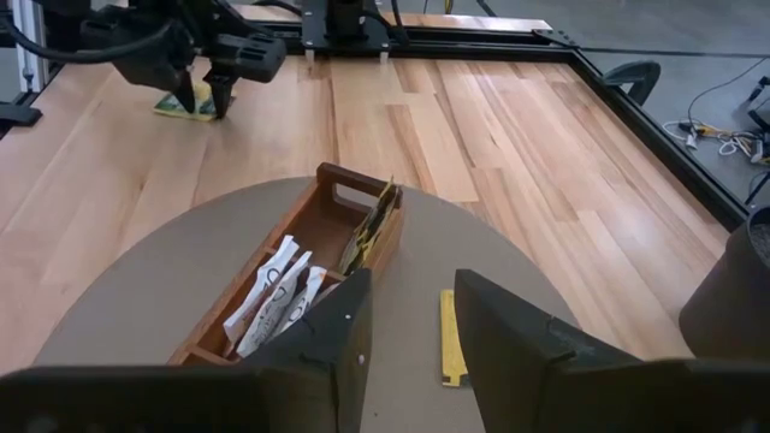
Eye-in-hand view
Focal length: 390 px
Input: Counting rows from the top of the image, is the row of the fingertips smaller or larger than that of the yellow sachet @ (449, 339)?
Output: smaller
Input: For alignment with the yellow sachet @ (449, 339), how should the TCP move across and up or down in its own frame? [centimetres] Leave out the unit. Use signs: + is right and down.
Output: [4, 12]
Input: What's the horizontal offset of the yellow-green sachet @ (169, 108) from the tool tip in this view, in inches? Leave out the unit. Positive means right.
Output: -10
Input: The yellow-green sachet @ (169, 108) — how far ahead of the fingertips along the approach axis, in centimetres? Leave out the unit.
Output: 36
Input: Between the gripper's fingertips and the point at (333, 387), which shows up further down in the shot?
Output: the point at (333, 387)
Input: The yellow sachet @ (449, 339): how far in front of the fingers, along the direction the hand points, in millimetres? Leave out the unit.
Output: 136
